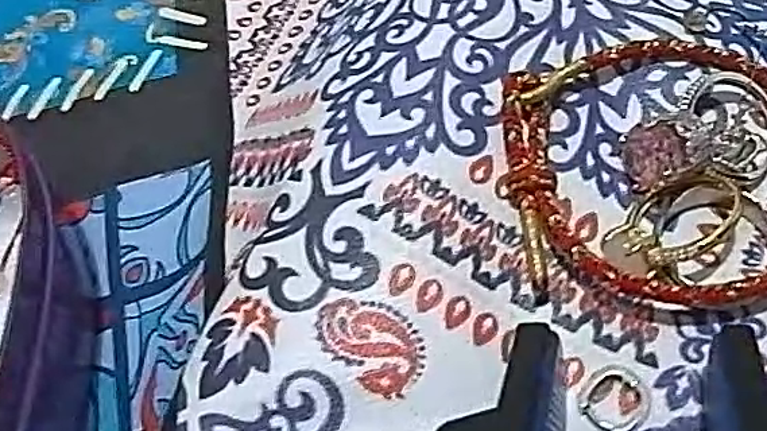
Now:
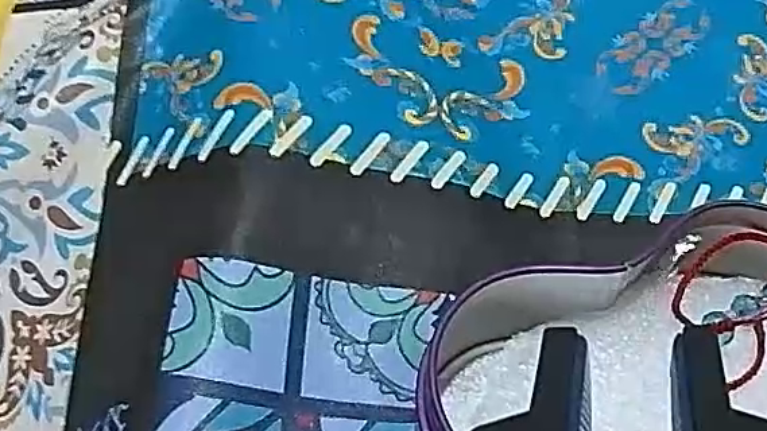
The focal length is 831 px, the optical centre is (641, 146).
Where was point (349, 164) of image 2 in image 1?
out of view
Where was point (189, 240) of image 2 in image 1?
out of view
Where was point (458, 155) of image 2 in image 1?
out of view
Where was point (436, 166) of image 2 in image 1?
out of view
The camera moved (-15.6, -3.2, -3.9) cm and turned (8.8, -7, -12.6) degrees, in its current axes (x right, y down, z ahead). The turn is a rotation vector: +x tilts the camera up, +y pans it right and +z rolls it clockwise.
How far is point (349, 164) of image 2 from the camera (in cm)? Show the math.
In image 1: out of view, so can't triangulate
Depth ≈ 19.2 cm
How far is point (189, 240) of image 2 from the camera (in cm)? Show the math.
In image 1: out of view, so can't triangulate
Depth ≈ 17.1 cm
